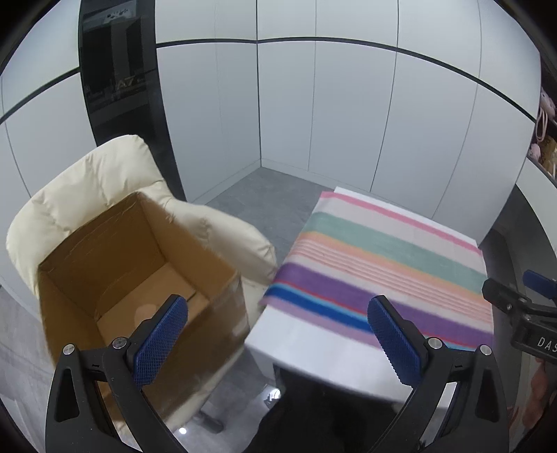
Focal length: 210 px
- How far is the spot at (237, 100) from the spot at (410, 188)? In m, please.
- 1.228 metres
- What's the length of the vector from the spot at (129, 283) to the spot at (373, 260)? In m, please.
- 0.579 metres
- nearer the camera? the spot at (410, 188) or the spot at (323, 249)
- the spot at (323, 249)
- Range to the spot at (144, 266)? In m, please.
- 0.440 metres
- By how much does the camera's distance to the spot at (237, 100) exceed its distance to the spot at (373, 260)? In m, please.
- 0.716 metres
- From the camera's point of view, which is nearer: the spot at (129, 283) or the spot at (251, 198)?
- the spot at (129, 283)
